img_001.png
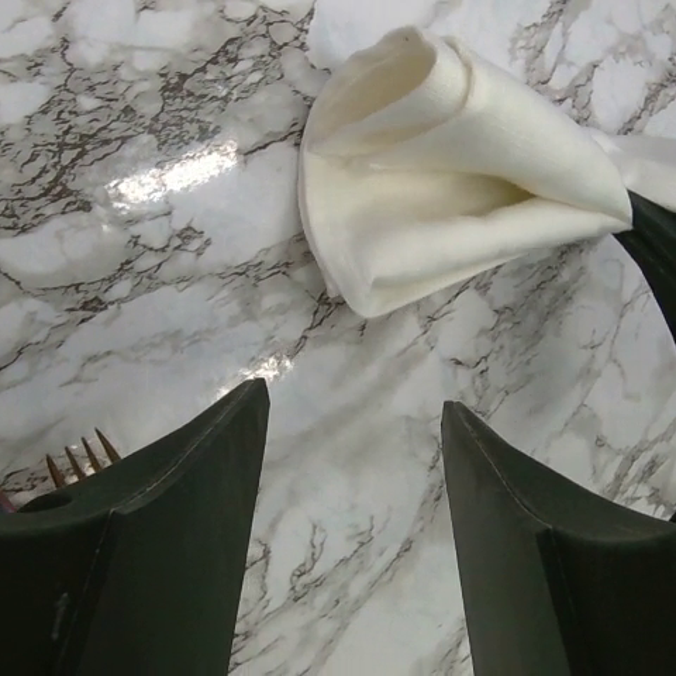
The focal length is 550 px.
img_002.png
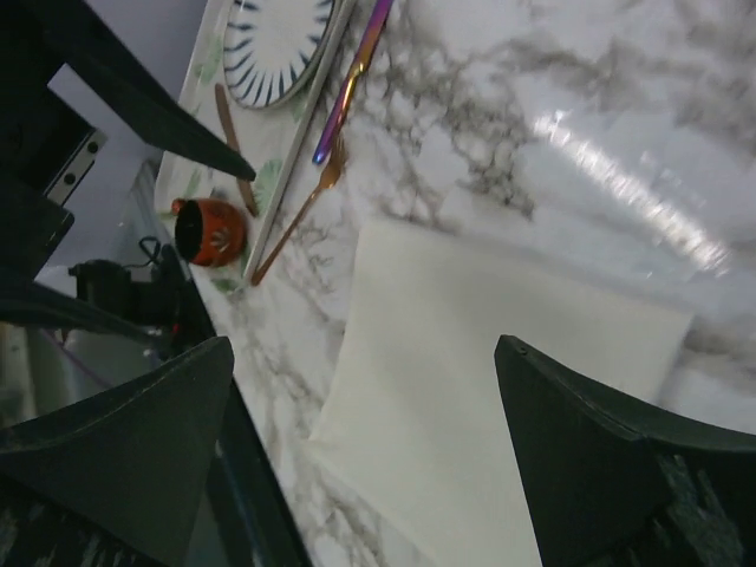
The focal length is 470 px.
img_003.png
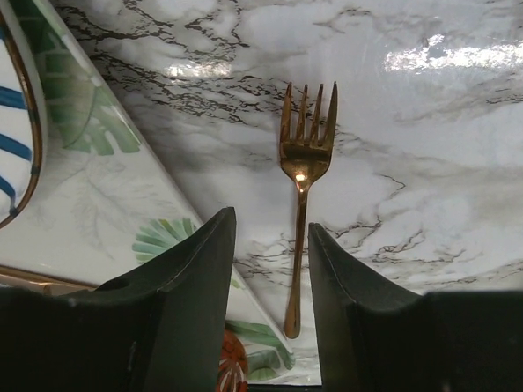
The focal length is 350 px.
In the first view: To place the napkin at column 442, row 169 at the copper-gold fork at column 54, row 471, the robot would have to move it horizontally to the left in the image.
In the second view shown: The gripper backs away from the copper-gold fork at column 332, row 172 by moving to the right.
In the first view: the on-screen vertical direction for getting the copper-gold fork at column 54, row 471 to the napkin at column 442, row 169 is up
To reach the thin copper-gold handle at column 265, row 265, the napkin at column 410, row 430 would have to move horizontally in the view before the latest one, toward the left.
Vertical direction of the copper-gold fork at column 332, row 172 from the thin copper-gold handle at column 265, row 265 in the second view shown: up
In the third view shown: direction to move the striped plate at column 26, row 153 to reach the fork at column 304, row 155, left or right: right
